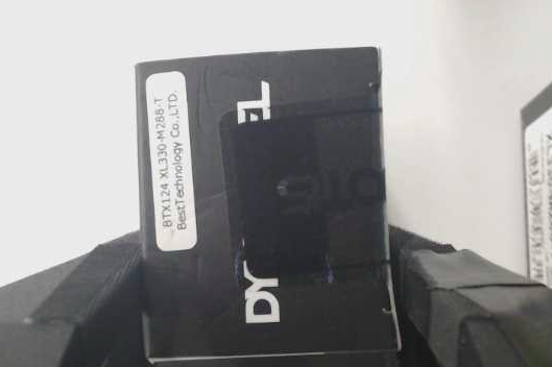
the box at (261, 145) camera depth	12 cm
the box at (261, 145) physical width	4 cm
